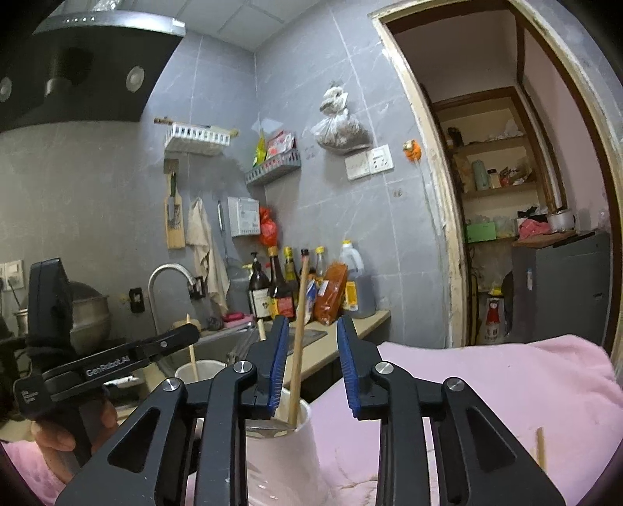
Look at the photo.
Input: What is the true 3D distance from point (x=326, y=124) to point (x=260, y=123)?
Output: about 54.1 cm
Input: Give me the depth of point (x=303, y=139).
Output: about 93.0 cm
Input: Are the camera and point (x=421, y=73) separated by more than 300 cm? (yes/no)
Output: no
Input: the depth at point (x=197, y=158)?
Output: about 85.0 cm
